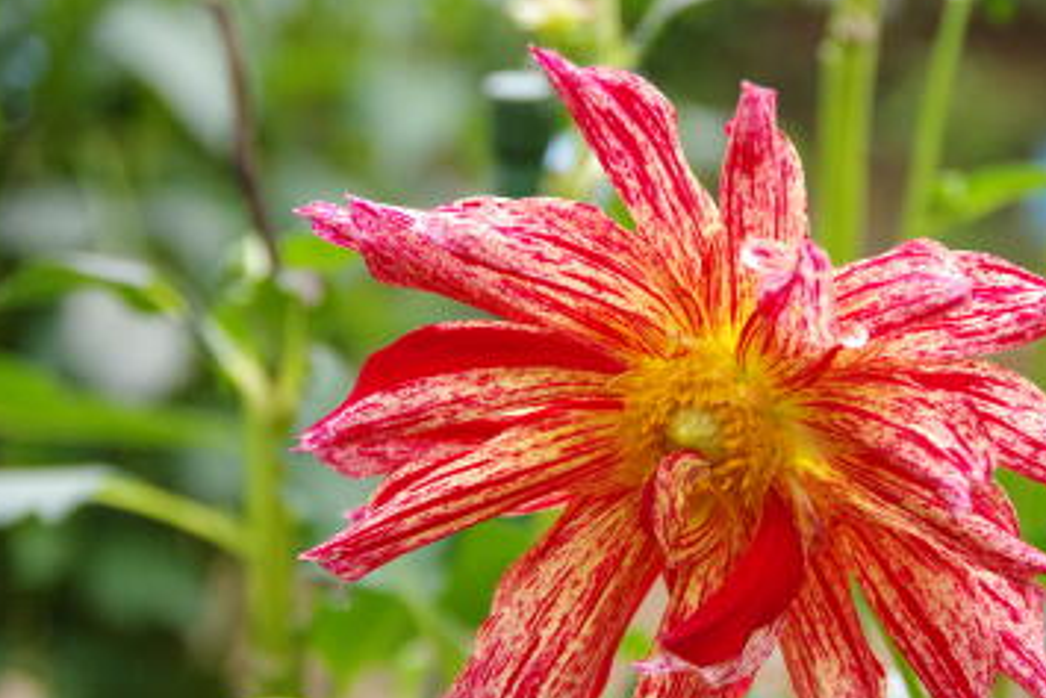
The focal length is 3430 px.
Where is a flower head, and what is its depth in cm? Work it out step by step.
Position in the image: (711, 452)
Opposite edges: (304, 210), (1041, 611)
Apparent span = sqrt((1041 - 304)**2 + (611 - 210)**2) = 839 px
True span ~ 13.1 cm
Depth = focal length * true span / apparent span = 3430 * 13.1 / 839 = 53.6 cm
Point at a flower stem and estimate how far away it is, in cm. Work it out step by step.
Position in the image: (269, 552)
Opposite edges: (266, 396), (275, 693)
Apparent span = sqrt((275 - 266)**2 + (693 - 396)**2) = 297 px
True span ~ 6.5 cm
Depth = focal length * true span / apparent span = 3430 * 6.5 / 297 = 75.1 cm
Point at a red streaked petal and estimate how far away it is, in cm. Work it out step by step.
Position in the image: (511, 260)
Opposite edges: (302, 213), (664, 301)
Apparent span = sqrt((664 - 302)**2 + (301 - 213)**2) = 373 px
True span ~ 5.8 cm
Depth = focal length * true span / apparent span = 3430 * 5.8 / 373 = 53.3 cm
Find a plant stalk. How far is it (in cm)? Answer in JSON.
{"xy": [935, 113], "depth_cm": 72.5}
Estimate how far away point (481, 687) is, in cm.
53.7
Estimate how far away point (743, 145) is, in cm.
52.7
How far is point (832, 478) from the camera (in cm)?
54.3
